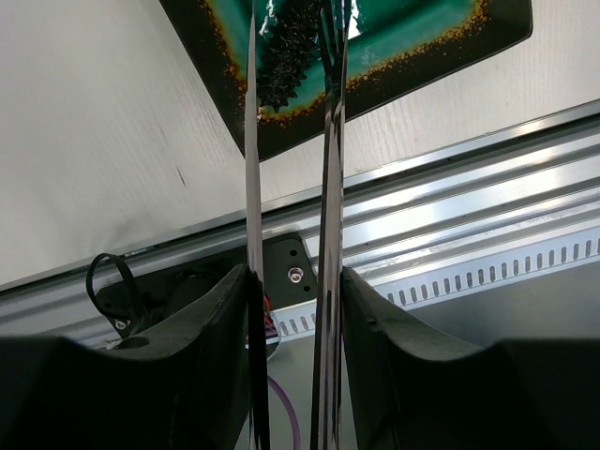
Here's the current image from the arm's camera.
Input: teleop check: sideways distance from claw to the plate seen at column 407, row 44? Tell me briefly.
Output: For the plate: 70 mm right.
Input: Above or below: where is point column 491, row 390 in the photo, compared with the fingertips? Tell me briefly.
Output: In the photo, point column 491, row 390 is below the fingertips.
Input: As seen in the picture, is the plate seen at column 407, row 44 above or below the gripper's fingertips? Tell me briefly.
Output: The plate seen at column 407, row 44 appears above the gripper's fingertips in the picture.
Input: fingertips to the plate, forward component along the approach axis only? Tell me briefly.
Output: 165 mm ahead.
